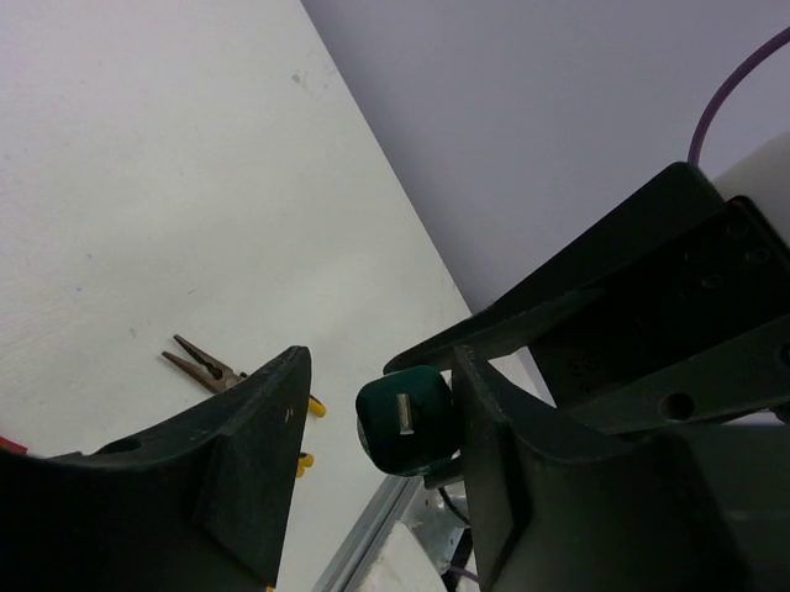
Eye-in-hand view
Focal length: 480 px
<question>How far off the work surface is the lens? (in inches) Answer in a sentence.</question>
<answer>It's 14.8 inches up.</answer>
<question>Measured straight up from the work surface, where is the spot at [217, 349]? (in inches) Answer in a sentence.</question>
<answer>It's 0.0 inches up.</answer>
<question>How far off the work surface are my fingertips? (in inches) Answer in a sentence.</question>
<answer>The tips are 10.9 inches up.</answer>
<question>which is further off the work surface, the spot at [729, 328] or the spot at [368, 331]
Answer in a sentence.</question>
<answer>It's the spot at [729, 328].</answer>
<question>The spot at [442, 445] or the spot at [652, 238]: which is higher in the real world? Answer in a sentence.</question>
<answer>It's the spot at [652, 238].</answer>
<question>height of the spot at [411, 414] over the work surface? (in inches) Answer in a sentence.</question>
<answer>It's 11.7 inches up.</answer>
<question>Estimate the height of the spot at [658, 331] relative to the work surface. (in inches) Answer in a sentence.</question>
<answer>It's 13.4 inches up.</answer>
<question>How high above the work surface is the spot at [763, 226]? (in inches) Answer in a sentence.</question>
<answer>Its height is 15.0 inches.</answer>
